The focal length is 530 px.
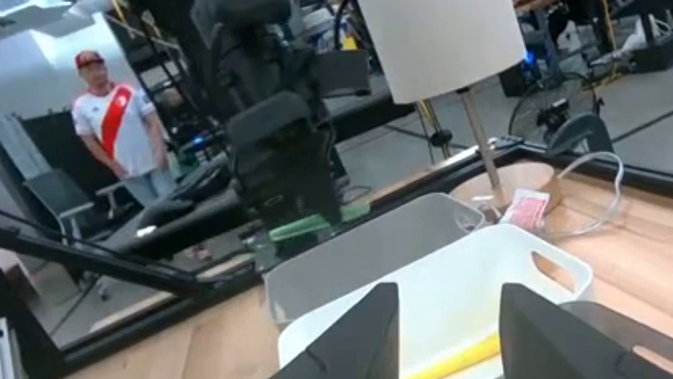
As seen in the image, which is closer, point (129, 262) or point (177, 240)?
point (129, 262)

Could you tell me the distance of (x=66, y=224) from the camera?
4803mm

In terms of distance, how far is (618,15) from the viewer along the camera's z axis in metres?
4.166

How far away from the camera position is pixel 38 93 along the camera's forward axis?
5419 mm

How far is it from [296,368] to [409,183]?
30.40 inches

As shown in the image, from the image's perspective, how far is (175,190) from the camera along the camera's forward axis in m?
1.268

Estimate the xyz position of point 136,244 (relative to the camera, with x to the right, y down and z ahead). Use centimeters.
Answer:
(-39.2, 11.1, 110.4)

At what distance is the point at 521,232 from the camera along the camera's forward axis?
36.4 cm

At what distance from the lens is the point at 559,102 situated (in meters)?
3.283

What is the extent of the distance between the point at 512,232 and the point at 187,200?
36.81 inches

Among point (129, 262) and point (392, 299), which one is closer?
point (392, 299)

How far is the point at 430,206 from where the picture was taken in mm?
522

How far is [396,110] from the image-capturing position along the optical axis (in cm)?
104.3

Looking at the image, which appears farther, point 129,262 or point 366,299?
point 129,262

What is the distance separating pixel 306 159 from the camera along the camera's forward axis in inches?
17.02

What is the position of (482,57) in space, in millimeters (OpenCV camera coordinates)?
(151, -135, 536)

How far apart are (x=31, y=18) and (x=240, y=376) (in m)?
5.714

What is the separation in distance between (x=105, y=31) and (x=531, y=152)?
214.75 inches

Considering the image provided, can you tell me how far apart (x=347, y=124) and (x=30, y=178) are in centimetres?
474.8

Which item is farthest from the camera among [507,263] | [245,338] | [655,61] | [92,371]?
[655,61]

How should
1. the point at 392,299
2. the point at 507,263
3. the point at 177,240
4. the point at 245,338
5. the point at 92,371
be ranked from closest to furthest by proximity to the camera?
1. the point at 392,299
2. the point at 507,263
3. the point at 245,338
4. the point at 92,371
5. the point at 177,240

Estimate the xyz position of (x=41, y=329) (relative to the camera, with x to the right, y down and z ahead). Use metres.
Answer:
(-0.387, 0.187, 0.744)
